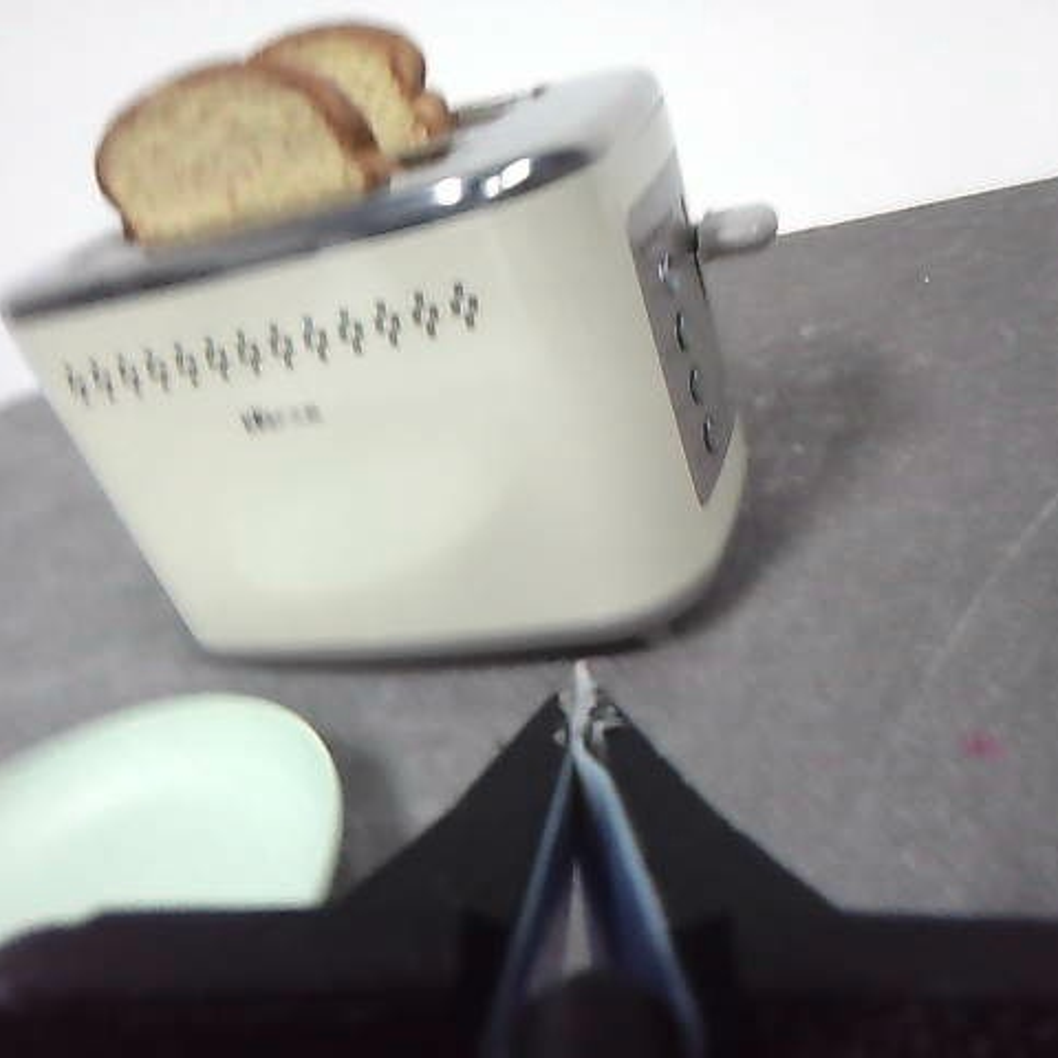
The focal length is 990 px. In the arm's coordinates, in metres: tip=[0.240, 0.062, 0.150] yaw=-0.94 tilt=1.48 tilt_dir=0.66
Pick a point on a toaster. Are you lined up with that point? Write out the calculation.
Toaster: pixel (422, 417)
Going straight down, the gripper lands: below the picture
Offset right in the picture ≈ -0.058 m
Offset up in the picture ≈ 0.201 m
Picture right, in the arm's axes = (cos(yaw), sin(yaw)) = (cos(-0.94), sin(-0.94)) = (0.590, -0.808)
Picture up, in the arm's axes = (-sin(yaw), cos(yaw)) = (0.808, 0.590)
Move = offset right × picture right + offset up × picture up = -0.058 × (0.590, -0.808) + 0.201 × (0.808, 0.590) = (0.128, 0.165) m
Target = tip + move = (0.240, 0.062) + (0.128, 0.165) = (0.368, 0.227) m
Distance to move = √(0.128² + 0.165²) = 0.209 m
Lined up (within 0.02 m)? 0.209 ≥ 0.02, so no
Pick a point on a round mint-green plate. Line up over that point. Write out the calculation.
Round mint-green plate: pixel (177, 803)
Going straight down, the gripper lands: below the picture
Offset right in the picture ≈ -0.187 m
Offset up in the picture ≈ 0.178 m
Picture right, in the arm's axes = (cos(yaw), sin(yaw)) = (cos(-0.94), sin(-0.94)) = (0.590, -0.808)
Picture up, in the arm's axes = (-sin(yaw), cos(yaw)) = (0.808, 0.590)
Move = offset right × picture right + offset up × picture up = -0.187 × (0.590, -0.808) + 0.178 × (0.808, 0.590) = (0.033, 0.256) m
Target = tip + move = (0.240, 0.062) + (0.033, 0.256) = (0.273, 0.318) m
Distance to move = √(0.033² + 0.256²) = 0.258 m
Lined up before moving (within 0.02 m)? 0.258 ≥ 0.02, so no
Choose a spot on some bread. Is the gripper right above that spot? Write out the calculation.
Bread: pixel (236, 144)
Going straight down, the gripper lands: below the picture
Offset right in the picture ≈ -0.102 m
Offset up in the picture ≈ 0.253 m
Picture right, in the arm's axes = (cos(yaw), sin(yaw)) = (cos(-0.94), sin(-0.94)) = (0.590, -0.808)
Picture up, in the arm's axes = (-sin(yaw), cos(yaw)) = (0.808, 0.590)
Move = offset right × picture right + offset up × picture up = -0.102 × (0.590, -0.808) + 0.253 × (0.808, 0.590) = (0.144, 0.232) m
Target = tip + move = (0.240, 0.062) + (0.144, 0.232) = (0.384, 0.294) m
Distance to move = √(0.144² + 0.232²) = 0.273 m
Lined up (within 0.02 m)? 0.273 ≥ 0.02, so no
